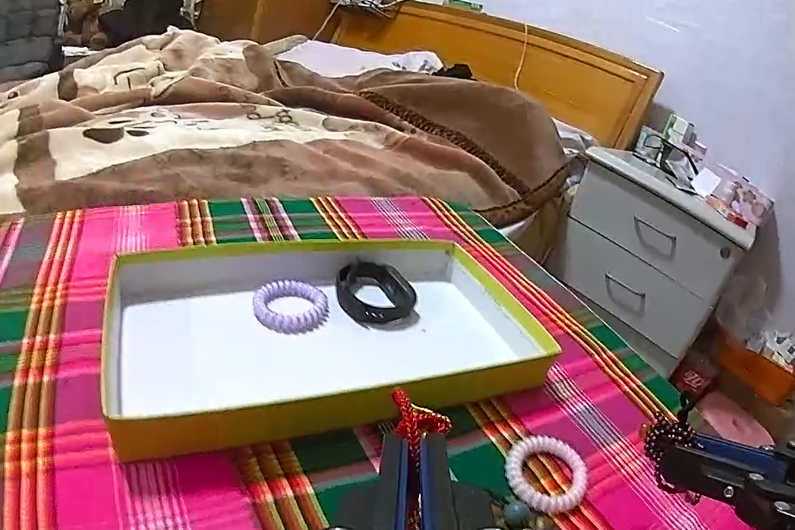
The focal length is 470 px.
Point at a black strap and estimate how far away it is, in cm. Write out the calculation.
Position in the image: (365, 272)
Edges: (335, 286), (415, 304)
Size in the image = √((415 − 335)² + (304 − 286)²) = 82 px
Real size ≈ 6.0 cm
Depth = focal length × real size / size in the image = 470 × 6.0 / 82 = 34.4 cm
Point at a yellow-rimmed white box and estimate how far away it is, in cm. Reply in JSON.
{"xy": [196, 376], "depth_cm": 25.0}
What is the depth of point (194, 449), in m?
0.21
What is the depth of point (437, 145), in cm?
90.8
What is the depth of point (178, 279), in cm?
30.0
